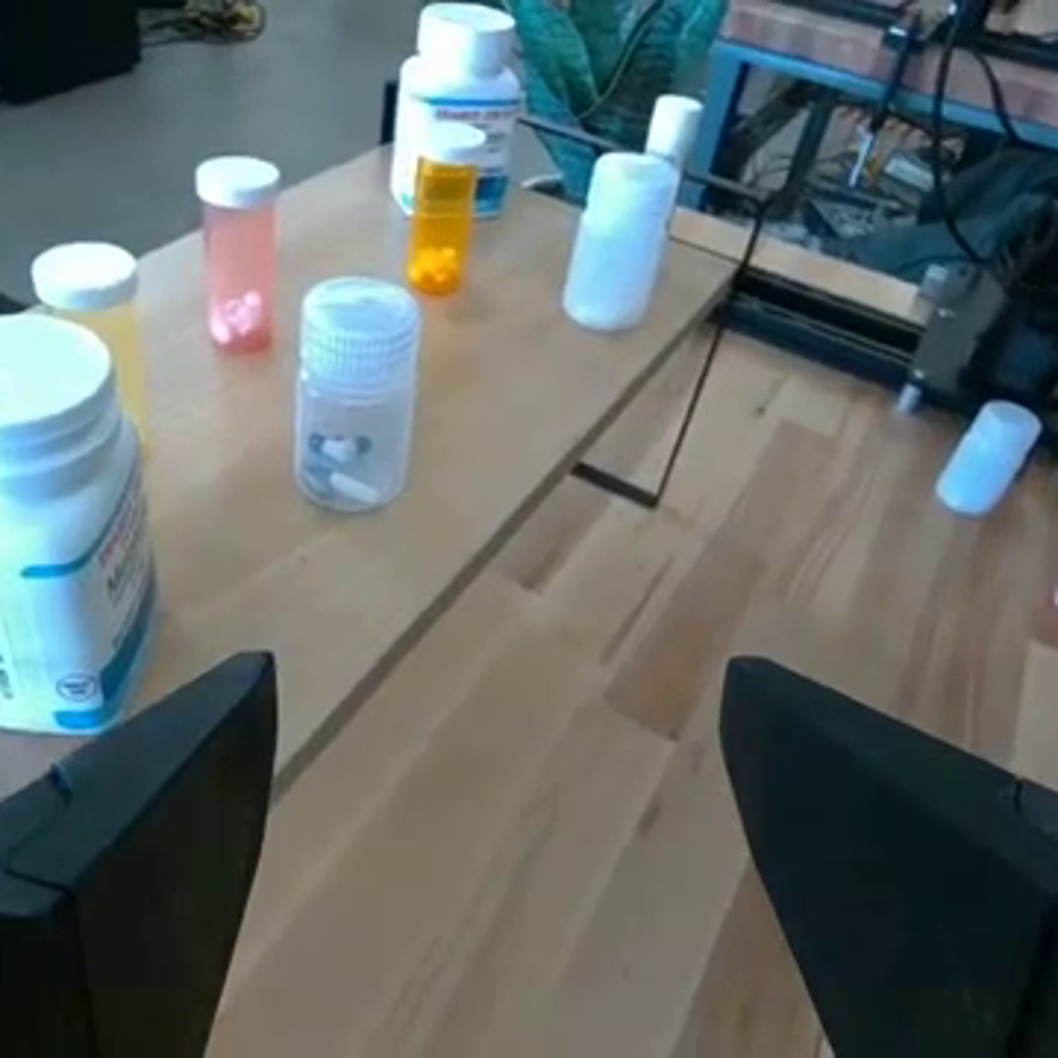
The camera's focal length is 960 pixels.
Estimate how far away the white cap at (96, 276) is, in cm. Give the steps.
Physical span ≈ 2.6 cm
Endpoints: (33, 276), (136, 276)
Span in the image = 136 - 33 = 103 px
Distance = focal length × physical span / span in the image = 960 × 2.6 / 103 = 24.2 cm
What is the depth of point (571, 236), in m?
0.447
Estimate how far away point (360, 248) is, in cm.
41.6
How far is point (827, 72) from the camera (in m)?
1.563
